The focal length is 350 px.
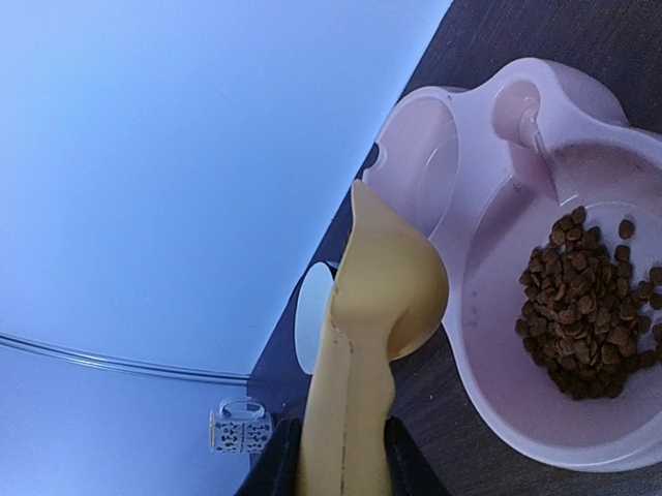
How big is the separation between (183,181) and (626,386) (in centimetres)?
51.4

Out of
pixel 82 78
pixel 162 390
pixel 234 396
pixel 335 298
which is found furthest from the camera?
pixel 234 396

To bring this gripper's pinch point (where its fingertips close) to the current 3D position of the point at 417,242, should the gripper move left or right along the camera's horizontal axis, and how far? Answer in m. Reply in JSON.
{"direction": "right", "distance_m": 0.029}

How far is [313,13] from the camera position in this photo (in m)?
0.320

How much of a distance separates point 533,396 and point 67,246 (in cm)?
69.9

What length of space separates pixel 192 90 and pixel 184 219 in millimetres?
214

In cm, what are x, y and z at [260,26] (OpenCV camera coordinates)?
(-8.2, -23.7, 32.3)

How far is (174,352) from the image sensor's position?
826 millimetres

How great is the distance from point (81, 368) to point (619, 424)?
3.690 ft

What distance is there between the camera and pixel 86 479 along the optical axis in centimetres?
58.8

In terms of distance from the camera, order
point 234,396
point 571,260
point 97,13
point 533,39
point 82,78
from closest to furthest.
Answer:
point 571,260 → point 533,39 → point 97,13 → point 82,78 → point 234,396

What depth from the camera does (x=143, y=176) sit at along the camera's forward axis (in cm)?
44.2

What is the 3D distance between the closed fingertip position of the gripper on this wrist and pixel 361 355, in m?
0.025

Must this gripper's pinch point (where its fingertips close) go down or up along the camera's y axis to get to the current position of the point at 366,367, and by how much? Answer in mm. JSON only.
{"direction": "up", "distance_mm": 21}

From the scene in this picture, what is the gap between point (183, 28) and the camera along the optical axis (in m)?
0.309

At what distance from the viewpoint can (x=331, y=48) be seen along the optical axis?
35.1 cm

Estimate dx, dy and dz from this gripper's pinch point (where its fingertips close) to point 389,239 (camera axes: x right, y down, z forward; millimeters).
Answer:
(18, -57, 34)

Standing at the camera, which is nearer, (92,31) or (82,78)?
(92,31)

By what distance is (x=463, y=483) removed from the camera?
19.0 centimetres

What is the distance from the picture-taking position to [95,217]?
48.0 centimetres

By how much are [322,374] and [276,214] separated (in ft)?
1.476

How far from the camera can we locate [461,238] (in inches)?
6.98

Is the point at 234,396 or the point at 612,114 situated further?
the point at 234,396

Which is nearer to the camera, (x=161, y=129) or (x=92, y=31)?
(x=92, y=31)

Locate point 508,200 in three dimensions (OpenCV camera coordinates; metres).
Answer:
(0.084, -0.022, 0.158)

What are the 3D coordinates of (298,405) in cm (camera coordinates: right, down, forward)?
(-5.9, 25.0, 50.8)

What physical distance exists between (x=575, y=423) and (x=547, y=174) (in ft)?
0.382
